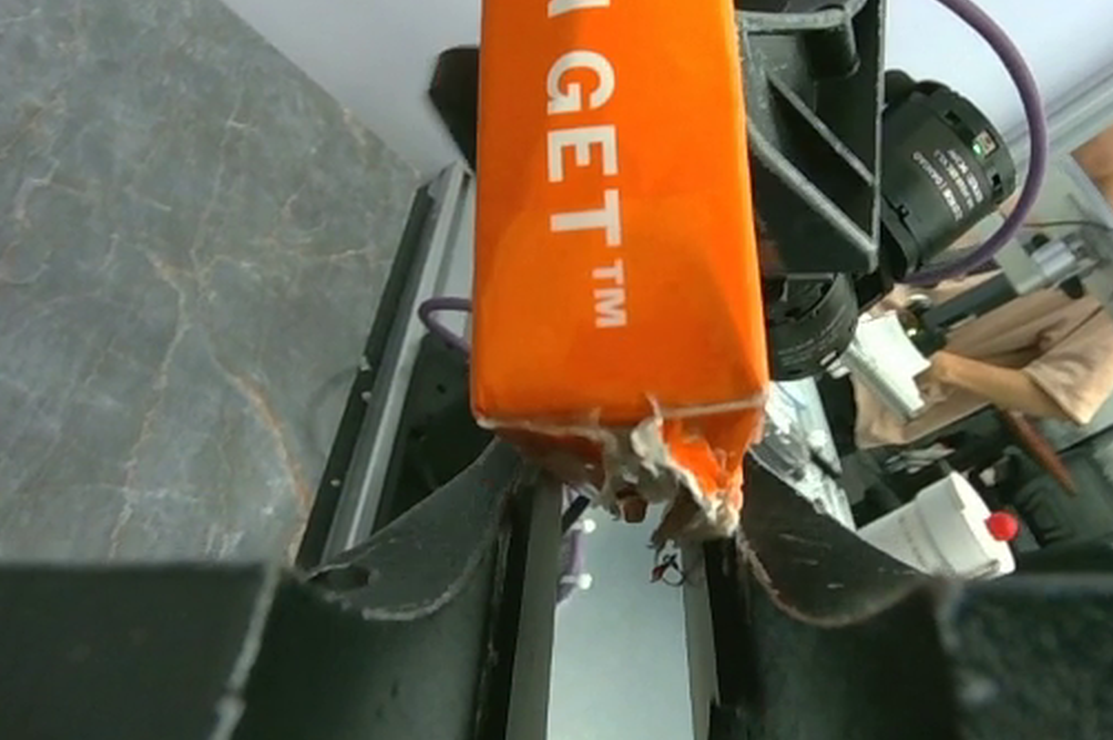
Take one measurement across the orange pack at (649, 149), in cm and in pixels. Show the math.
Physical size: about 2.4 cm
Endpoints: (480, 149), (746, 149)
Apparent size = 746 - 480 = 266 px
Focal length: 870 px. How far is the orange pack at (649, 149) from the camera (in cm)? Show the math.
Distance = focal length * physical size / apparent size = 870 * 2.4 / 266 = 7.8 cm
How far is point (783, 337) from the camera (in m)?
0.304
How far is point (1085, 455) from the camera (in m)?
3.719
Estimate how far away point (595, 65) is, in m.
0.079
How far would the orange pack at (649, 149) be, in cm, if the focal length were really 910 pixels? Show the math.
Distance = focal length * physical size / apparent size = 910 * 2.4 / 266 = 8.2 cm
